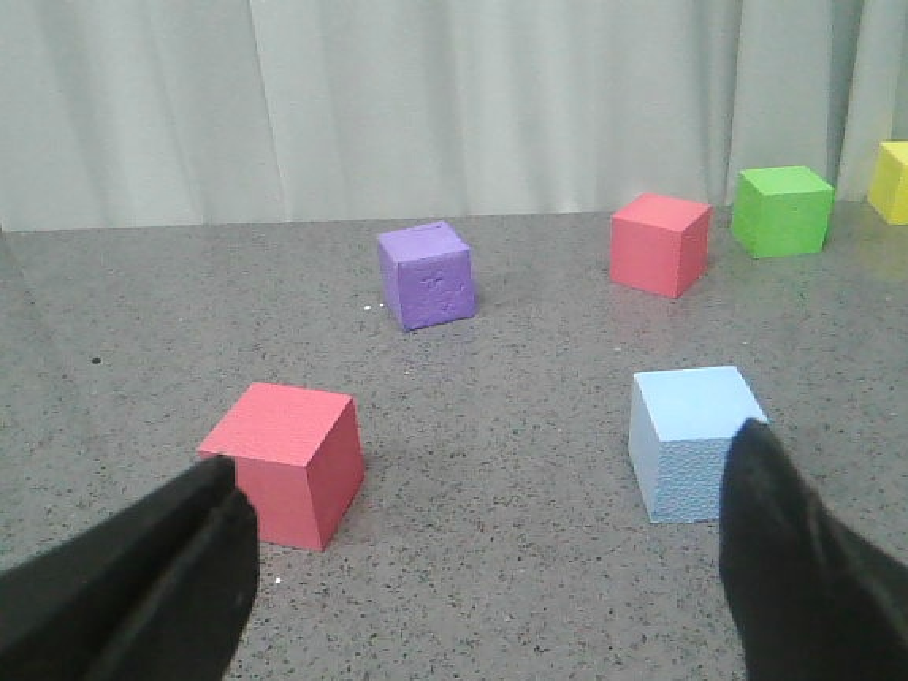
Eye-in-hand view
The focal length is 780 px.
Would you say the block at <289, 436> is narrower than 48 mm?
No

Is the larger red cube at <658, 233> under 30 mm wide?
No

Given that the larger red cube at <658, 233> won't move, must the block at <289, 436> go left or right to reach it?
right

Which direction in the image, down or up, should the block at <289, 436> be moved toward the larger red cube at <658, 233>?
up

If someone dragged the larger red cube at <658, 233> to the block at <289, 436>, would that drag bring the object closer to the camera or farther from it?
closer

